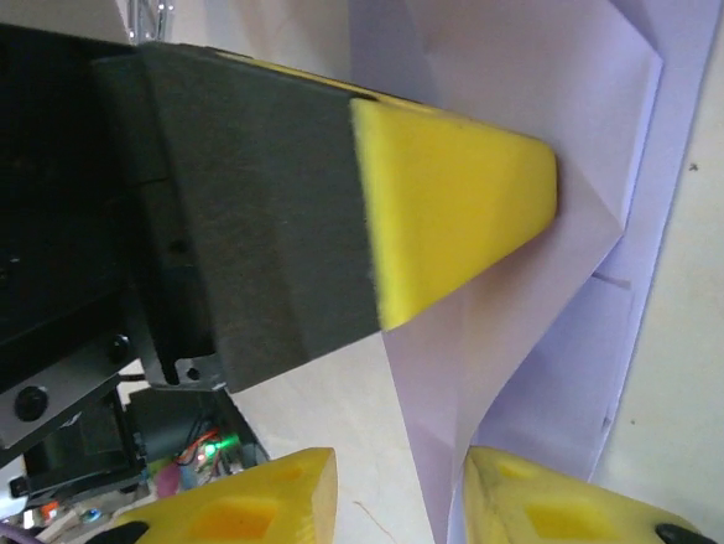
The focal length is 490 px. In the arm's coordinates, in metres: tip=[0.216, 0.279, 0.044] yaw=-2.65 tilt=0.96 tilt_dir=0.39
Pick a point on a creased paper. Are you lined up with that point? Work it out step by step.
Creased paper: pixel (545, 322)
Where the gripper would land, going straight down: (525, 409)
Gap right in the image ~ 0.002 m
Gap up in the image ~ 0.024 m
Image right, in the arm's axes = (cos(yaw), sin(yaw)) = (cos(-2.65), sin(-2.65)) = (-0.882, -0.472)
Image up, in the arm's axes = (-sin(yaw), cos(yaw)) = (0.472, -0.882)
Move = gap right * image right + gap up * image up = 0.002 * (-0.882, -0.472) + 0.024 * (0.472, -0.882) = (0.010, -0.022) m
Target = tip + move = (0.216, 0.279) + (0.010, -0.022) = (0.226, 0.257) m
Length of the move = sqrt(0.010**2 + (-0.022)**2) = 0.024 m
Lined up (within 0.02 m)? 0.024 >= 0.02, so no
